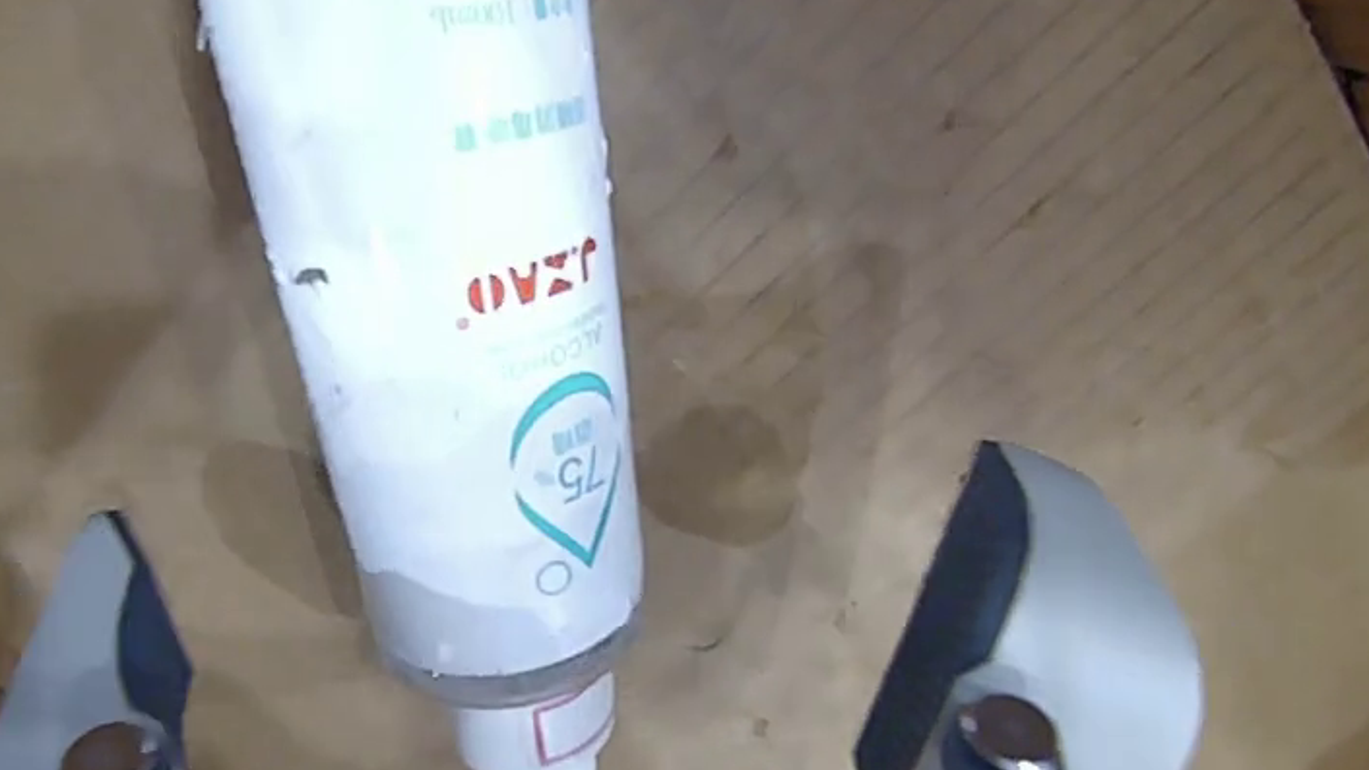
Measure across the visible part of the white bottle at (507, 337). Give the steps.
Real size ≈ 4.0 cm
Edge pixels: (301, 371), (619, 319)
Size in the image = √((619 − 301)² + (371 − 319)²) = 322 px
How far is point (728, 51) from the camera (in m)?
0.13
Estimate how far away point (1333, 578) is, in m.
0.19
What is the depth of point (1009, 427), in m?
0.17
